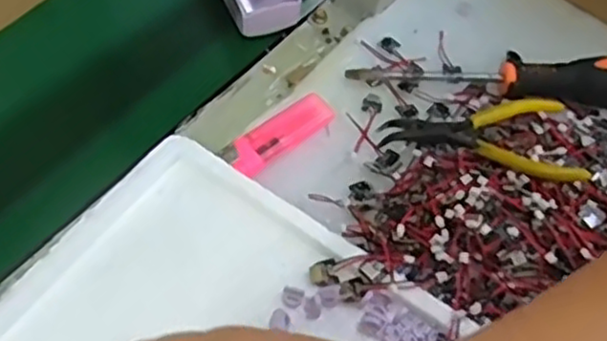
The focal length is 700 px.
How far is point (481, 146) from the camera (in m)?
0.406
